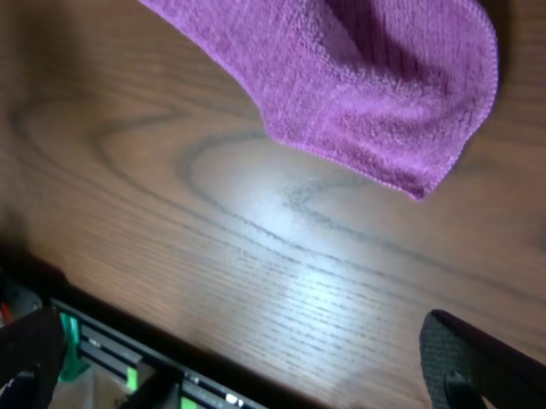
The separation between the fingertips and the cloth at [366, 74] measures 0.145 metres.
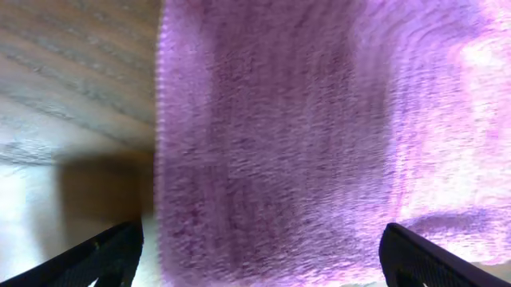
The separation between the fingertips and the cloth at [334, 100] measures 0.067 metres.
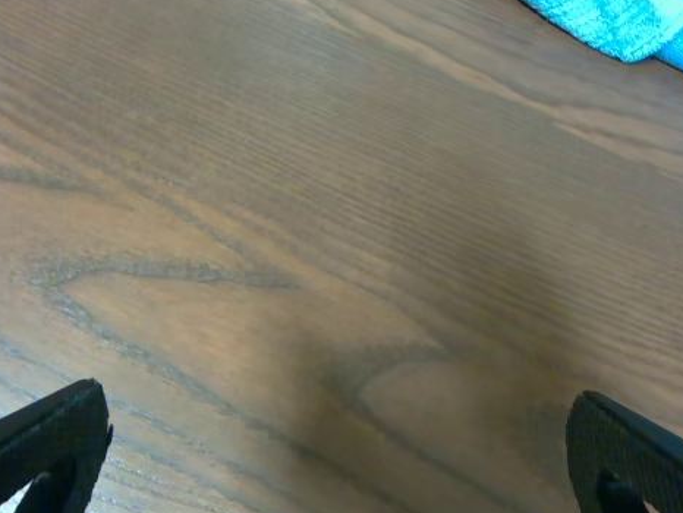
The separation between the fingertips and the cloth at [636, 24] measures 0.390 metres.
